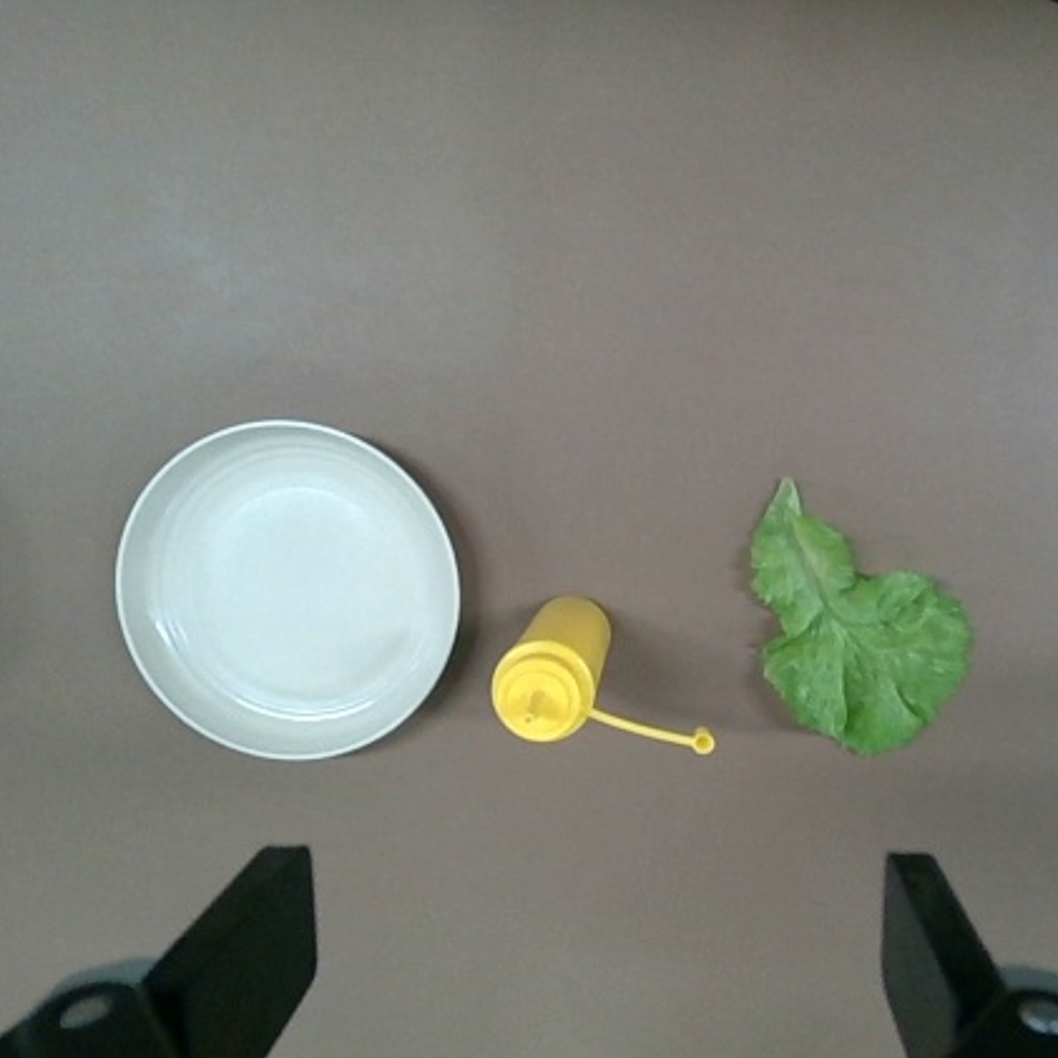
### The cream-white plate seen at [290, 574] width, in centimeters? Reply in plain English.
The cream-white plate seen at [290, 574] is roughly 19.7 centimeters across.

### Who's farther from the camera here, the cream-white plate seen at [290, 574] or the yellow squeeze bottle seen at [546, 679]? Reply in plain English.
When the cream-white plate seen at [290, 574] and the yellow squeeze bottle seen at [546, 679] are compared by camera distance, the farther is the cream-white plate.

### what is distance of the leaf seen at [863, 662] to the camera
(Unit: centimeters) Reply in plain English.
The distance from the camera to the leaf seen at [863, 662] is 56.8 centimeters.

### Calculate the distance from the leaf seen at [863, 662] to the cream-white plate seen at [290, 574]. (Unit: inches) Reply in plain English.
The 3D distance between the leaf seen at [863, 662] and the cream-white plate seen at [290, 574] comes to 13.5 inches.

